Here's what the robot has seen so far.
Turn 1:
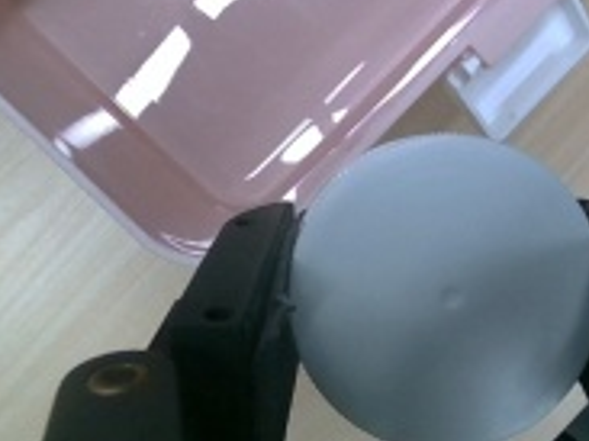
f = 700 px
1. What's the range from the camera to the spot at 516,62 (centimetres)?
About 19.7 cm.
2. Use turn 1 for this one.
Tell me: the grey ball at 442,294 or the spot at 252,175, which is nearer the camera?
the grey ball at 442,294
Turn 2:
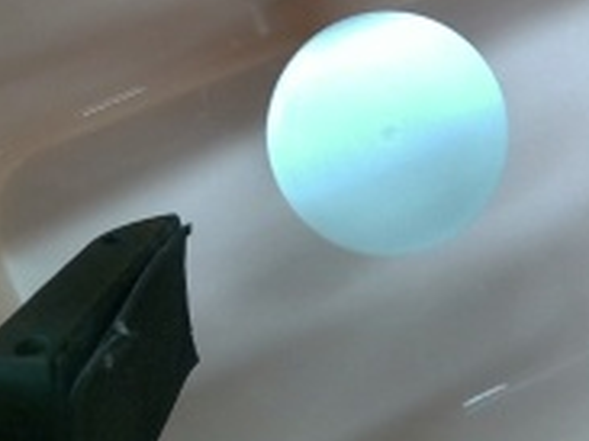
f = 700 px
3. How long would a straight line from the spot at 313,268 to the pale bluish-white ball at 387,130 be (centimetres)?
roughly 6.5 cm
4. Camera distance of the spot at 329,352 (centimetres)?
I'd estimate 17.3 cm.
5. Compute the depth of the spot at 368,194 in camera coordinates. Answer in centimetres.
The depth is 11.4 cm.
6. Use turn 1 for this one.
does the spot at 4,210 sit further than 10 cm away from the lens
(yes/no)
Yes
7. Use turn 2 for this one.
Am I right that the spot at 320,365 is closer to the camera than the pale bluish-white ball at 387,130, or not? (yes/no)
No
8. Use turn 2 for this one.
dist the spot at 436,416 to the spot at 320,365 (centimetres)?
I'd say 3.3 cm.
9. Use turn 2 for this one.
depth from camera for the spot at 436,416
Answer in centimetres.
About 17.5 cm from the camera.
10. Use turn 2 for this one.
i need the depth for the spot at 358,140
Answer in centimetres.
It's roughly 11.3 cm from the lens.
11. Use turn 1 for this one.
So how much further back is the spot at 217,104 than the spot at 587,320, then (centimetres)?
The spot at 217,104 sits 21.1 cm further back.
